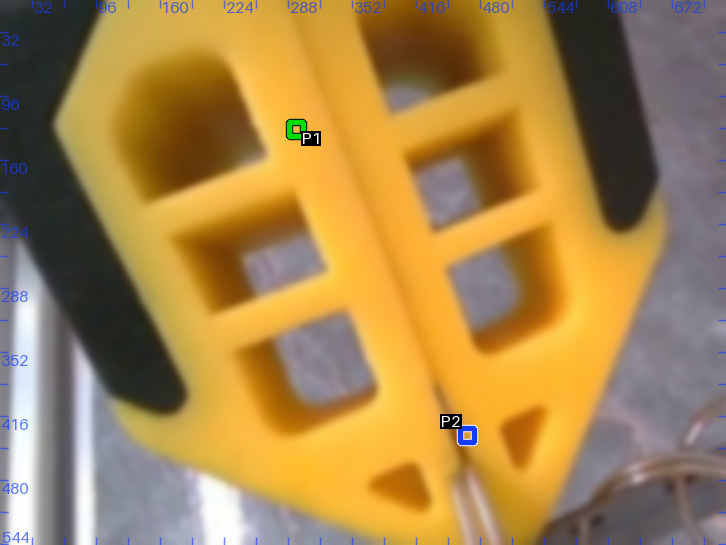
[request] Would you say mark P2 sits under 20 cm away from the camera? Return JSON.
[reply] {"answer": true}
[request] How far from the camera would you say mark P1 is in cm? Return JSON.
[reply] {"answer_cm": 8}
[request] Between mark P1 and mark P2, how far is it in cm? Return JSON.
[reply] {"answer_cm": 3}
